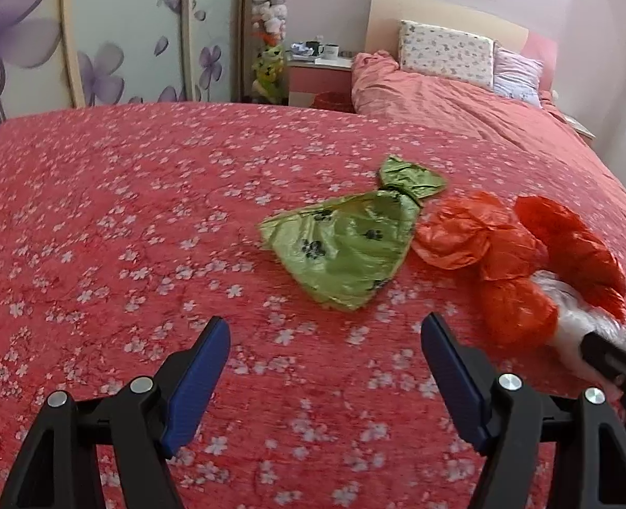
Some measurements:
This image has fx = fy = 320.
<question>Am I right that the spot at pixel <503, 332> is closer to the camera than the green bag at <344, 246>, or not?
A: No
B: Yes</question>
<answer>B: Yes</answer>
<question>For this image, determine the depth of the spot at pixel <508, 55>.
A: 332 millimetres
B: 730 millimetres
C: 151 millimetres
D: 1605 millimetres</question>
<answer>D: 1605 millimetres</answer>
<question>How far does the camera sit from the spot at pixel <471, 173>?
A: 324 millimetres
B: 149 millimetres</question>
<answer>A: 324 millimetres</answer>
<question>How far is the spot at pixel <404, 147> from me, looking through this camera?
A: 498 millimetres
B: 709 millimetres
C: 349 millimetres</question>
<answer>C: 349 millimetres</answer>
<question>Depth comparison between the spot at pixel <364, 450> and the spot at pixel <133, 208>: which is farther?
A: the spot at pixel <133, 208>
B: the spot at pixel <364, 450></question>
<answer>A: the spot at pixel <133, 208></answer>
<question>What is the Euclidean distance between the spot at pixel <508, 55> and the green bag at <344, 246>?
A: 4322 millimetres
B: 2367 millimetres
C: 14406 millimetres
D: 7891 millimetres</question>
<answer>B: 2367 millimetres</answer>
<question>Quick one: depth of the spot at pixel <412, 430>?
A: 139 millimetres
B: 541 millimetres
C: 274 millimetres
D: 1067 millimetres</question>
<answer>A: 139 millimetres</answer>
